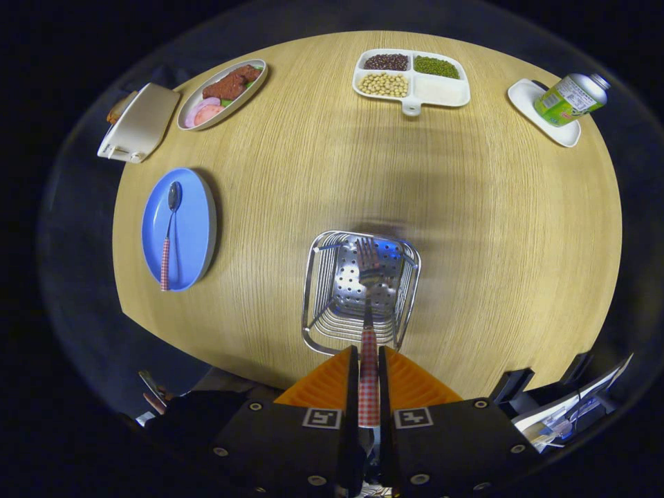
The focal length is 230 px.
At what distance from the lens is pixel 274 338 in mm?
283

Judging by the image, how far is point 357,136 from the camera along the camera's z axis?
241 millimetres

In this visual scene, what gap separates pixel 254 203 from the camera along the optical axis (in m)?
0.277

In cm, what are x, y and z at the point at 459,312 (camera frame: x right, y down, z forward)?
(14.4, 8.4, 22.1)

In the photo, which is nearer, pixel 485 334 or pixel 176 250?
pixel 485 334

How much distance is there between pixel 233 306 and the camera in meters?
0.297

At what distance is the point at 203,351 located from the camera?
0.331 meters

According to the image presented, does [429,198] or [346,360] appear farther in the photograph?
[429,198]

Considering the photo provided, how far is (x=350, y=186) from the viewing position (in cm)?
24.6

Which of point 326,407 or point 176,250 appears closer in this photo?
point 326,407

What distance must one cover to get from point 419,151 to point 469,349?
0.938ft

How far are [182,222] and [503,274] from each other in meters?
0.461

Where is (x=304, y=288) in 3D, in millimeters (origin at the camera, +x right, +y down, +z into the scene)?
(-33, 53, 263)

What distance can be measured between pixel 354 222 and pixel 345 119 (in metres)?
0.155

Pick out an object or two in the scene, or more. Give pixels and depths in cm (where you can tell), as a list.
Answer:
- green can [570, 99]
- blue plate [193, 228]: 30.1 cm
- wire cutlery holder [321, 277]
- fork [369, 277]: 21.3 cm
- white box [139, 123]

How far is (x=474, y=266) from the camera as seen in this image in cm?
21.6

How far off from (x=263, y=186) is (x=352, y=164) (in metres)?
0.115

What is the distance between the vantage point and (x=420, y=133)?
0.732ft
